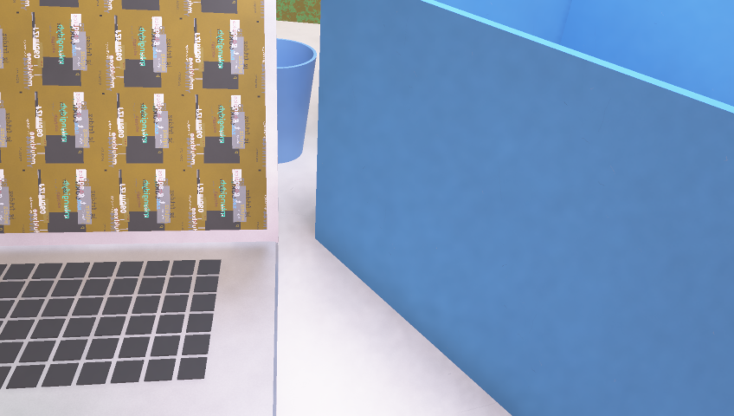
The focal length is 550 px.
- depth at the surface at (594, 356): 27.9 centimetres.
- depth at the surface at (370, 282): 42.8 centimetres.
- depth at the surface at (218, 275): 41.2 centimetres.
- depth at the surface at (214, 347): 35.6 centimetres.
